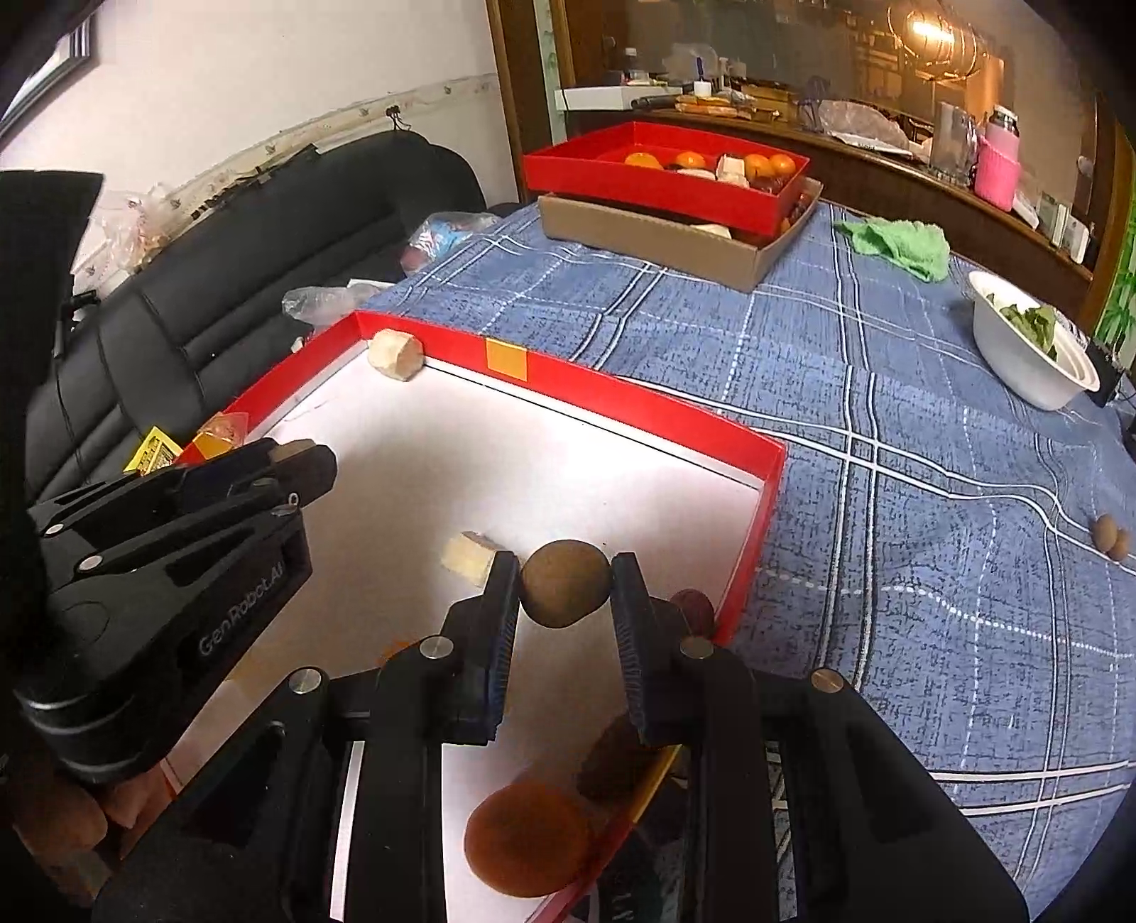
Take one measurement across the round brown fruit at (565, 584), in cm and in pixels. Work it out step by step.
Physical size: about 2.1 cm
Edges: (542, 546), (585, 616)
Apparent size = sqrt((585 - 542)^2 + (616 - 546)^2) = 82 px
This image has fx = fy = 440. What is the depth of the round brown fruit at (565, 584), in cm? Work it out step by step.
Depth = focal length * physical size / apparent size = 440 * 2.1 / 82 = 11.3 cm
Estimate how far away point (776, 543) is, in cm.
15.6
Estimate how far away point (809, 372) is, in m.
0.218
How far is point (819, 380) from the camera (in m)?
0.212
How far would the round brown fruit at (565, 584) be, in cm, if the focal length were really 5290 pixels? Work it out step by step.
Depth = focal length * physical size / apparent size = 5290 * 2.1 / 82 = 135.5 cm
